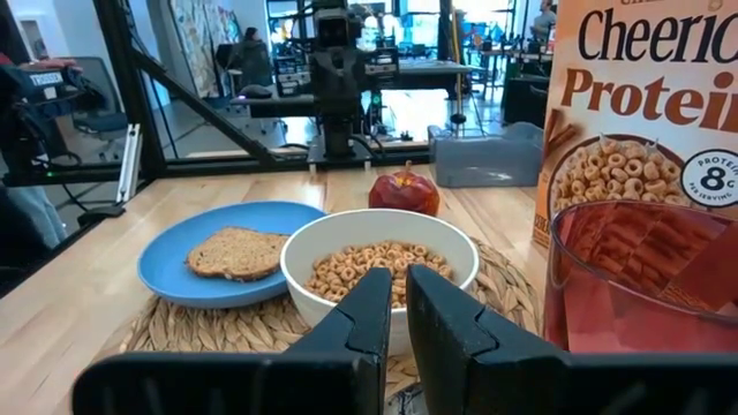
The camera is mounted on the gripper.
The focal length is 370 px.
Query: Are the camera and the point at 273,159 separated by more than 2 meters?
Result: no
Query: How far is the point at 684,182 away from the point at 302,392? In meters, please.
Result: approx. 0.365 meters
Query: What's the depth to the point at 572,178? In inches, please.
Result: approx. 15.5 inches
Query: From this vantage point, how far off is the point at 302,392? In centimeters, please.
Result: approx. 3.6 centimeters
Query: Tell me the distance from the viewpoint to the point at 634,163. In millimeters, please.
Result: approx. 328 millimeters
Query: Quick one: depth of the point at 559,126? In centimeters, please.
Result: approx. 39.6 centimeters
